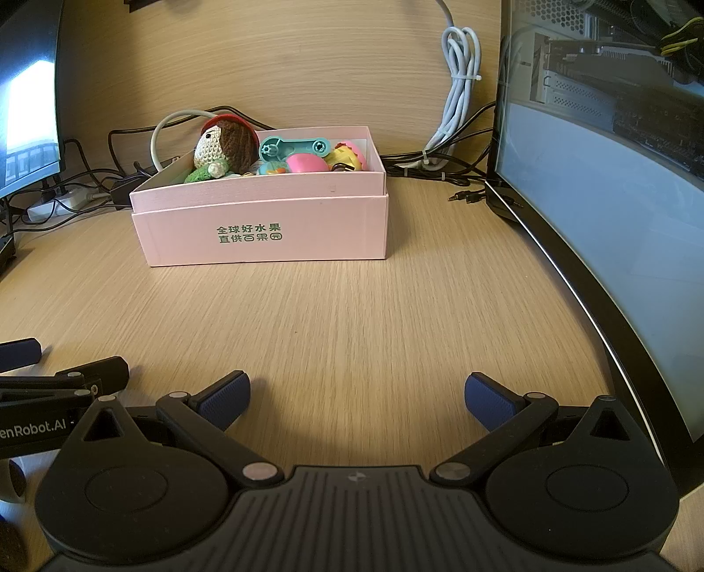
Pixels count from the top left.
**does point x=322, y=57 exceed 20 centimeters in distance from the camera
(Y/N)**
Y

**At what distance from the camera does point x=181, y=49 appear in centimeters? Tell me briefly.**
Estimated at 30.2 centimeters.

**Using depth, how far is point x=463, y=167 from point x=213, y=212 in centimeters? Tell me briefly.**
About 31.5 centimeters apart.

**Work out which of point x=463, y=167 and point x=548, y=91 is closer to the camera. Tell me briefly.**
Point x=548, y=91 sits closer.

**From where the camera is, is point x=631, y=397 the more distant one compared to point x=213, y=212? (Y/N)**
N

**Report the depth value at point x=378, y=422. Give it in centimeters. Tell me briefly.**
I'd say 14.3 centimeters.

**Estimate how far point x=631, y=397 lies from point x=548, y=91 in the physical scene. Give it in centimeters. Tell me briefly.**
It comes to 23.6 centimeters.

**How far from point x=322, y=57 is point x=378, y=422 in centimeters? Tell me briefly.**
Roughly 40.0 centimeters.

